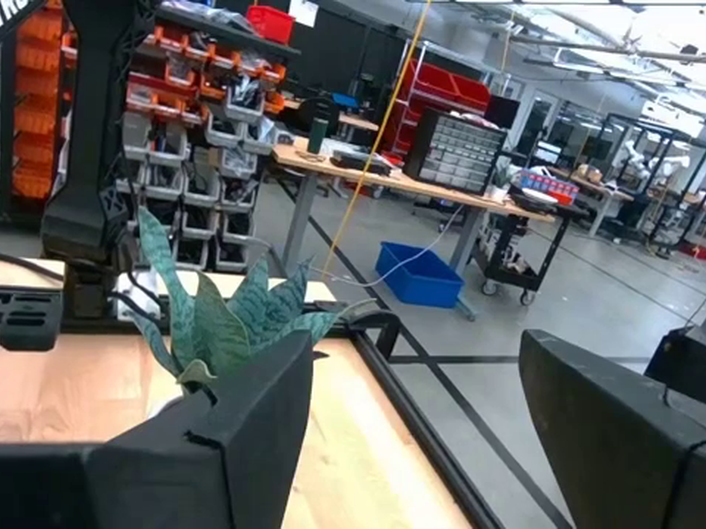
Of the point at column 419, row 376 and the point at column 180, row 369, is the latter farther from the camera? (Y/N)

N

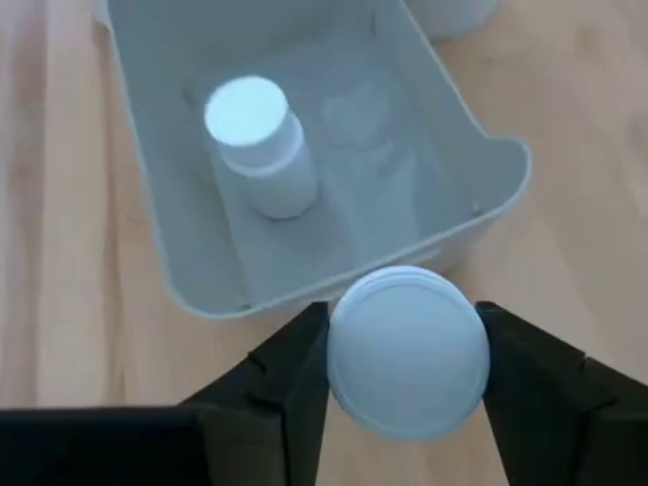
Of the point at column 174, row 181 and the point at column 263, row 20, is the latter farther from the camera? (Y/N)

Y

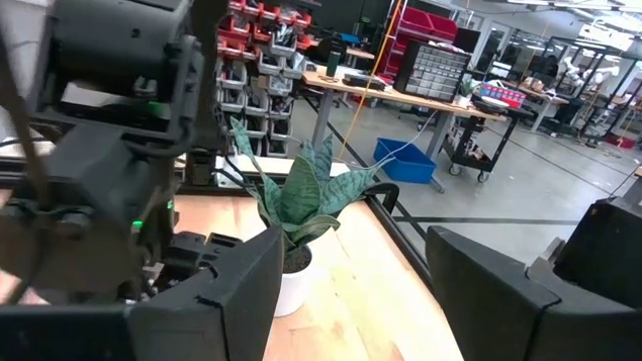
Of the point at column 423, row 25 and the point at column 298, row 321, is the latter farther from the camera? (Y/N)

N

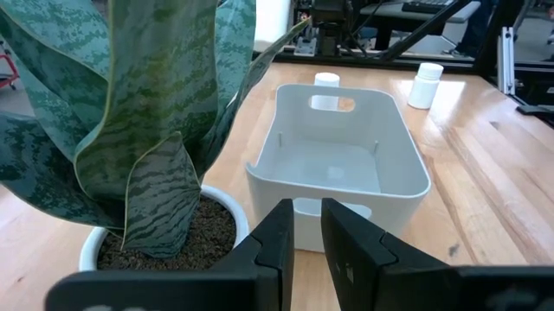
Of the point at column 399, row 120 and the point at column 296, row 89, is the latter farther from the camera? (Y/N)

Y

